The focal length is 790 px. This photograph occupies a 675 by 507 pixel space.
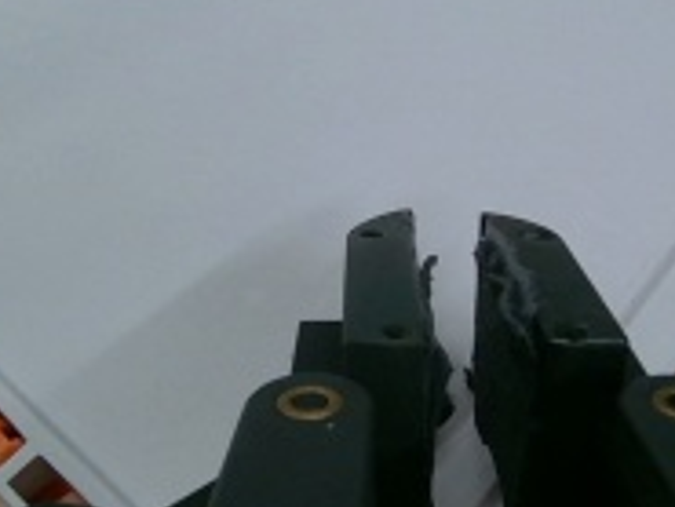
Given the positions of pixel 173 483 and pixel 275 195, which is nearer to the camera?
pixel 173 483

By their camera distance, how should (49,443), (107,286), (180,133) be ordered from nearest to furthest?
(49,443)
(107,286)
(180,133)

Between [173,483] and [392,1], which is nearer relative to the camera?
[173,483]

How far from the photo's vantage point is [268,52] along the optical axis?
16.8 centimetres

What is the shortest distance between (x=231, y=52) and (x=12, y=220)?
0.192ft

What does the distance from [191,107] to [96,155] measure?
0.023 meters

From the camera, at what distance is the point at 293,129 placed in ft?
0.520

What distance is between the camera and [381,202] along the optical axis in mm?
149

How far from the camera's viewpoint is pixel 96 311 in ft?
0.412

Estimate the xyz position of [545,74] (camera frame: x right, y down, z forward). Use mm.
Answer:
(45, -38, 170)

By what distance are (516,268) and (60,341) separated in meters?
0.070

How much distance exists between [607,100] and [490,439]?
9.9 cm

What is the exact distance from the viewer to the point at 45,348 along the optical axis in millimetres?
120

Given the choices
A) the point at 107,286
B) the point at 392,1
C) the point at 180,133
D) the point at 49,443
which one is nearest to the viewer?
the point at 49,443

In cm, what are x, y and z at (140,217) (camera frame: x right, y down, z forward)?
(-3.4, -0.6, 14.0)

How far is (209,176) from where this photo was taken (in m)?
0.148

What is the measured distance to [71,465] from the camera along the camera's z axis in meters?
0.104

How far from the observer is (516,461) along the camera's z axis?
8.3cm

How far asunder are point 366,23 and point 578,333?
11.3cm

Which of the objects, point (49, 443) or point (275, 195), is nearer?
point (49, 443)

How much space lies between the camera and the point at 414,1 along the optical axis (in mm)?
178

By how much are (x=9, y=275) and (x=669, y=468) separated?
0.338 ft

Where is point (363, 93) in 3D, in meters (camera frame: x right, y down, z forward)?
(0.005, -0.033, 0.165)
